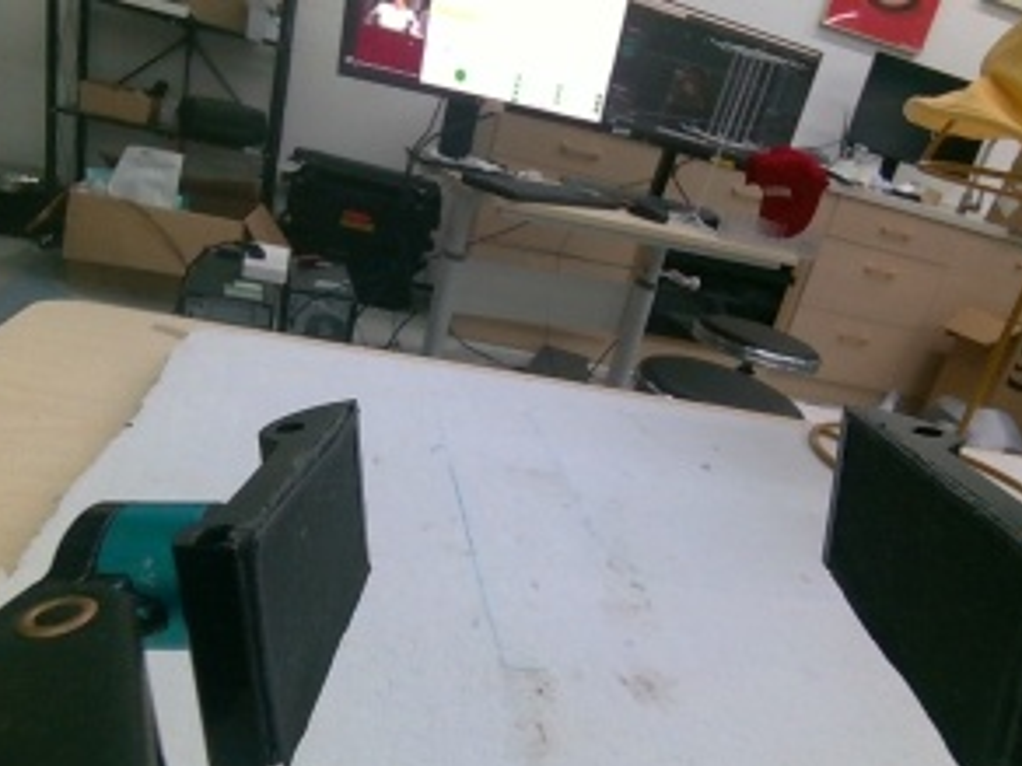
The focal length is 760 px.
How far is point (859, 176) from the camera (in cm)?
299.1
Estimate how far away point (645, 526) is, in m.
0.332
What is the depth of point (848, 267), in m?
2.940
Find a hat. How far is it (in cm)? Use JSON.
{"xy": [785, 169], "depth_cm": 172.2}
